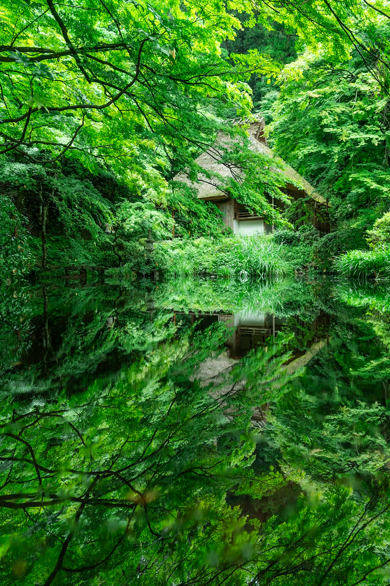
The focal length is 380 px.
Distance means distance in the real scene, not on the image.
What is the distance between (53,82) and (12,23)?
35.1 inches

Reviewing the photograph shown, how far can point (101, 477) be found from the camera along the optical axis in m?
1.00

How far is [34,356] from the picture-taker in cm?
236

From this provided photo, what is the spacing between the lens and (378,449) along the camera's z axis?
1114 mm

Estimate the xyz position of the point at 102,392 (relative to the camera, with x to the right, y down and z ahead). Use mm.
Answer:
(-404, 432, 1645)

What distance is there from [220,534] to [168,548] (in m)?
0.12

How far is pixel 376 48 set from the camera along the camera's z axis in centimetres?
346

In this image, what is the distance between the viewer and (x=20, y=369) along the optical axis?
2070 millimetres

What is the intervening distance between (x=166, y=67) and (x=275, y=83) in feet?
25.5

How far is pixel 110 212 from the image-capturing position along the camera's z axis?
33.1ft

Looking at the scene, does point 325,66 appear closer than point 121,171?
No

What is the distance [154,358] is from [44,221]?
9.16 m

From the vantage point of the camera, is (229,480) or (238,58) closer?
(229,480)

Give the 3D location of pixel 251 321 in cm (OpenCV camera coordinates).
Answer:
(56, 28, 376)

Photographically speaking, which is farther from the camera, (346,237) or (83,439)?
(346,237)

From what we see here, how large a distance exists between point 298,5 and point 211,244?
9037mm

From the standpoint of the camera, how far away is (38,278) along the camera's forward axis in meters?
10.2

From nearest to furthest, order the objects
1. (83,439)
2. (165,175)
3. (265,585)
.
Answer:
(265,585) < (83,439) < (165,175)

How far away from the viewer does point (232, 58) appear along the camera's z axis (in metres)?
3.78

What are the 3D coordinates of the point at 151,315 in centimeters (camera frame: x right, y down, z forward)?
(-48, 25, 415)

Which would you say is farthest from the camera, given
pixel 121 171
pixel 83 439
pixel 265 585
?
pixel 121 171

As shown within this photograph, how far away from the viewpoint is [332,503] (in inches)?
34.3

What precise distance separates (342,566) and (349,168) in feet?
47.2
